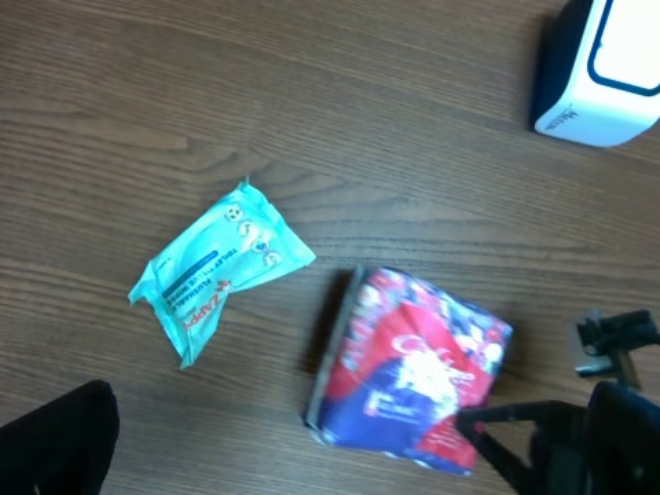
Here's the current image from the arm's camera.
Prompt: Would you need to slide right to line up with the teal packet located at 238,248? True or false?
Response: False.

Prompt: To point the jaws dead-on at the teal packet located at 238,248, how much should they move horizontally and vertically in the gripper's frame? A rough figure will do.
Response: Left by 3 in and down by 3 in.

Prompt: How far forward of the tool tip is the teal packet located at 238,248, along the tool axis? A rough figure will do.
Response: 9 in.

